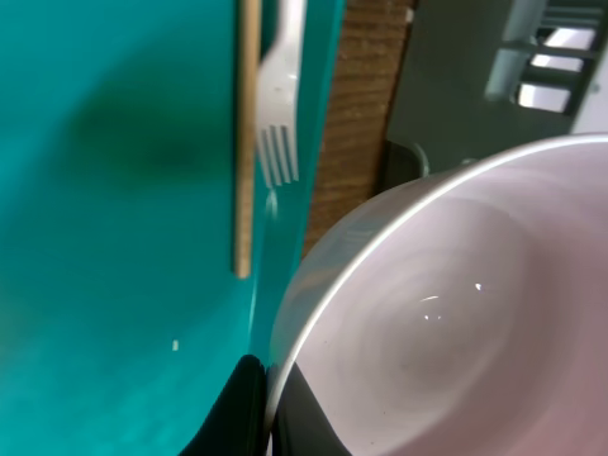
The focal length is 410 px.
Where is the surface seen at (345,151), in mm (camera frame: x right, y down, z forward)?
(24, -46, 253)

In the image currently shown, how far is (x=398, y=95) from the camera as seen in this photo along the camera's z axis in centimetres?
27.6

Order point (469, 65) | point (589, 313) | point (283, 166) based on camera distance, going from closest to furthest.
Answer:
point (589, 313)
point (283, 166)
point (469, 65)

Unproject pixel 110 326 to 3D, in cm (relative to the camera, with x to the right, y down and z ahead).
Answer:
(-7.0, 3.6, 14.4)

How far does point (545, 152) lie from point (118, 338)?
145 millimetres

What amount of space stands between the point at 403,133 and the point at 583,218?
0.181 metres

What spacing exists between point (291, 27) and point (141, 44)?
0.061m

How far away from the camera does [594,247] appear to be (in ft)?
0.380

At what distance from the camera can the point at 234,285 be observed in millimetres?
198

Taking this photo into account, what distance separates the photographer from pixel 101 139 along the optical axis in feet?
0.385

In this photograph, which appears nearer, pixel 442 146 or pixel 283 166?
pixel 283 166

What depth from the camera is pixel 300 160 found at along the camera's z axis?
7.49 inches

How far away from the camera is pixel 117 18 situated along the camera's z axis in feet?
0.357

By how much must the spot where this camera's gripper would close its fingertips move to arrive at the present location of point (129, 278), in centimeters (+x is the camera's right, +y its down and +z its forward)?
(-5.3, -1.6, 4.9)

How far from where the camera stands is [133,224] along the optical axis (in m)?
0.137

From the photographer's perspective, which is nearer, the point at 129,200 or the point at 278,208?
the point at 129,200

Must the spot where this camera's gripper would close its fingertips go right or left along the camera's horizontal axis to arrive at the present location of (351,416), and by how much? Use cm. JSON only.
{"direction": "right", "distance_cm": 2.3}

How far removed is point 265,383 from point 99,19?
0.333 ft

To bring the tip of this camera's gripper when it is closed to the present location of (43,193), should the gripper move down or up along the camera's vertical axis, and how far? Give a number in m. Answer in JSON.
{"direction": "up", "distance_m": 0.044}

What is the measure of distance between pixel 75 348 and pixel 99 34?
10.1cm

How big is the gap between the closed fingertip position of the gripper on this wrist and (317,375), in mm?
22

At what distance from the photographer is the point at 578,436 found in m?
0.127

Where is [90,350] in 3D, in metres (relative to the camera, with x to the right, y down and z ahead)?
(-0.076, 0.044, 0.140)

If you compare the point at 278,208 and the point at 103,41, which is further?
the point at 278,208

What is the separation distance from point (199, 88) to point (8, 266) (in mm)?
82

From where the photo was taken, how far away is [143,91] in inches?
4.84

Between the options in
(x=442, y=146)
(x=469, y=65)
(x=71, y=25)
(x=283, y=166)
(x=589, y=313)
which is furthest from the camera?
(x=442, y=146)
